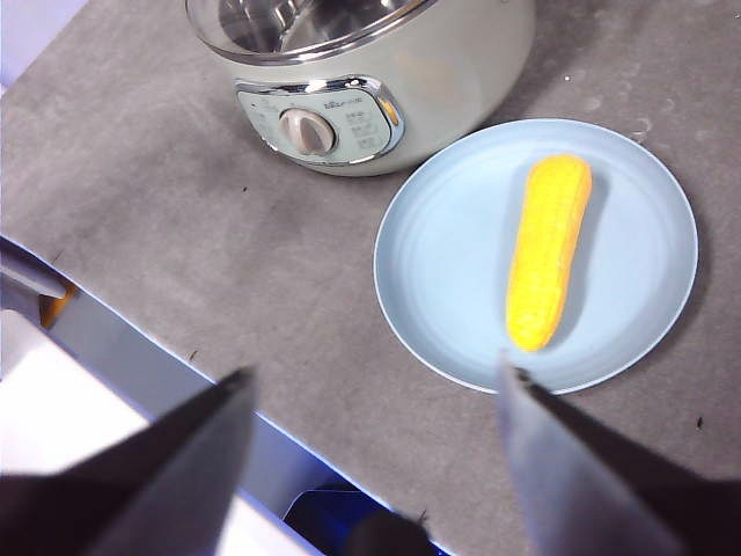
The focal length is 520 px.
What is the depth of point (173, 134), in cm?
54.8
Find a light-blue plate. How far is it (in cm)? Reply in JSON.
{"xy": [440, 266], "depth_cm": 37.3}
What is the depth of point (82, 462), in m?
0.083
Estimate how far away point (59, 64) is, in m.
0.696
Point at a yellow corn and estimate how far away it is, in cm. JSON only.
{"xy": [547, 248], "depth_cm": 31.4}
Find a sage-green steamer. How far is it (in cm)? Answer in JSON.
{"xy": [452, 70], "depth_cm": 34.5}
